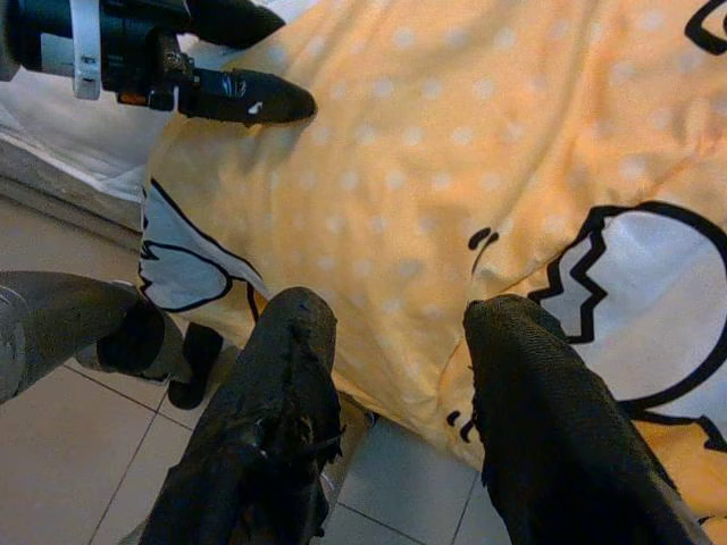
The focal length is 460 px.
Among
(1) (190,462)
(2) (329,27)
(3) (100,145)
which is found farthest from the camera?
(3) (100,145)

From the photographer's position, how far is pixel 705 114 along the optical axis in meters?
0.210

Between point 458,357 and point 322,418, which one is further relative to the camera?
point 458,357

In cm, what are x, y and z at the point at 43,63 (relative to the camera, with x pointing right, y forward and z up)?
(-14.2, 20.7, 9.3)

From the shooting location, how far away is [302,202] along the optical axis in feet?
0.952

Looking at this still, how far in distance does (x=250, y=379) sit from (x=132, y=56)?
20.7 cm

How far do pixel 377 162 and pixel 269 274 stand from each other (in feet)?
0.406

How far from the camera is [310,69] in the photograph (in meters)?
0.272

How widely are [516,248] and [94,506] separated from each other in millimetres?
897

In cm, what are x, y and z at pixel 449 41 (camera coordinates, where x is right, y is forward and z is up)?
(4.7, 24.8, 12.3)

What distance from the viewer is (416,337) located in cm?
29.5

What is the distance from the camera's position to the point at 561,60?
237 millimetres

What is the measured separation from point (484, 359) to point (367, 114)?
20.5cm

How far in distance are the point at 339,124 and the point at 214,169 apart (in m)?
0.099

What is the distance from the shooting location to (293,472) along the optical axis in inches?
2.49

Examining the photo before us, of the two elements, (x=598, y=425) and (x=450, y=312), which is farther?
(x=450, y=312)

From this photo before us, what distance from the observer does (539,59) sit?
239 millimetres

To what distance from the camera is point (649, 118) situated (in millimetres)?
223

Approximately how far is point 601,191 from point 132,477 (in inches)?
34.56

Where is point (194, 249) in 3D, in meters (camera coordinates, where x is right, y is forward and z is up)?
(-0.143, 0.395, 0.018)

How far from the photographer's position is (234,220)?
32.5 centimetres

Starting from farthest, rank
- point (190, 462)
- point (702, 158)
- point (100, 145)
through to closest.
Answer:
point (100, 145) → point (702, 158) → point (190, 462)

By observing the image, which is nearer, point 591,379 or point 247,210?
point 591,379
